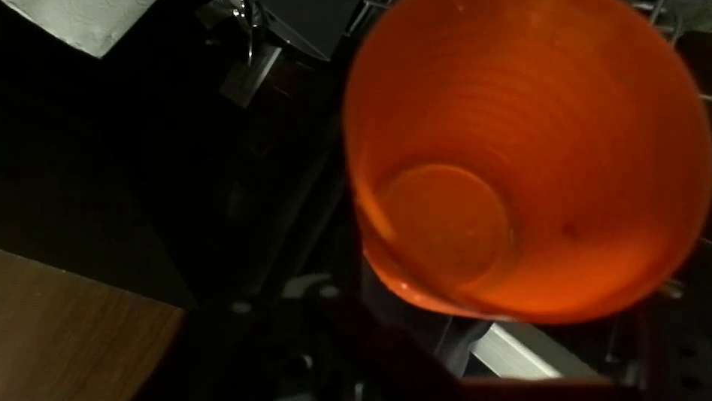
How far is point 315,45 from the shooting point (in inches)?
21.44

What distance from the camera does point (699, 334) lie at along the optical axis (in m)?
0.099

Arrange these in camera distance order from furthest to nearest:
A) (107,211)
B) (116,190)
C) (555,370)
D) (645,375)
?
1. (116,190)
2. (107,211)
3. (555,370)
4. (645,375)

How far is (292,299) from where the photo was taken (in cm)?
12.7

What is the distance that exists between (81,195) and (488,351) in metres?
0.728

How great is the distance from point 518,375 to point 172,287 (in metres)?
0.509

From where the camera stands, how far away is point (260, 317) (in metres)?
0.112

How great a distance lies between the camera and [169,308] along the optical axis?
2.279ft

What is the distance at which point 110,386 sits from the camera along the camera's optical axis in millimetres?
690

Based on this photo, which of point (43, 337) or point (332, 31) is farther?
point (43, 337)

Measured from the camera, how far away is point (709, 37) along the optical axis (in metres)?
0.409

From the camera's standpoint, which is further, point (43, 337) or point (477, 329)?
point (43, 337)

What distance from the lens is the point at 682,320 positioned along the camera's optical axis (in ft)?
0.349

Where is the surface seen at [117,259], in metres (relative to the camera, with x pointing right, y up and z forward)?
(-0.317, -0.079, 0.736)

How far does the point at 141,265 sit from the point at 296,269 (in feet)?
1.141

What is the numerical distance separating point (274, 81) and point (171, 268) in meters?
0.324

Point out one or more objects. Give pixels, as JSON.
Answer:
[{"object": "bright orange cup", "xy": [537, 121]}]

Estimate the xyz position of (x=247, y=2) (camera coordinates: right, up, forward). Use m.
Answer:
(-0.101, 0.184, 0.514)
